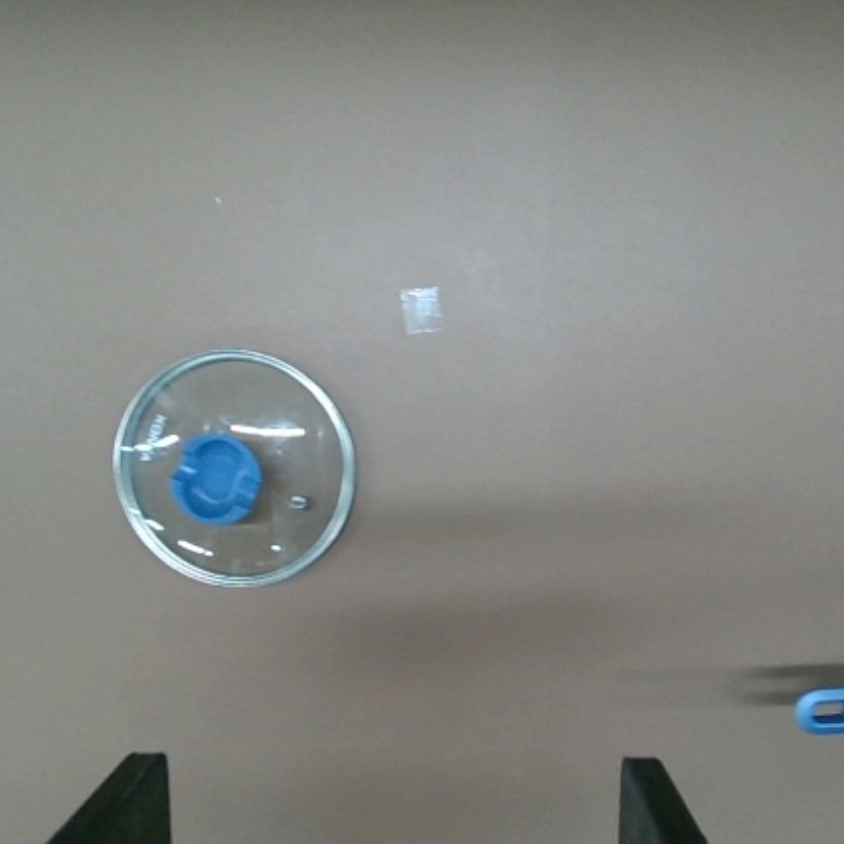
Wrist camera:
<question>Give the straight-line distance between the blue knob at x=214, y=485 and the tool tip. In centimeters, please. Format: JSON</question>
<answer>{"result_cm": 38.1}</answer>
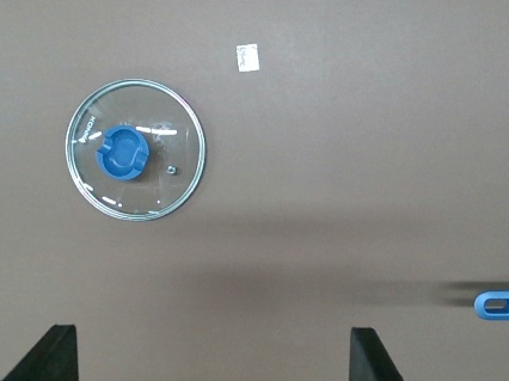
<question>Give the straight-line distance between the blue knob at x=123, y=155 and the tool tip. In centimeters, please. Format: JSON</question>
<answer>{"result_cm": 38.5}</answer>
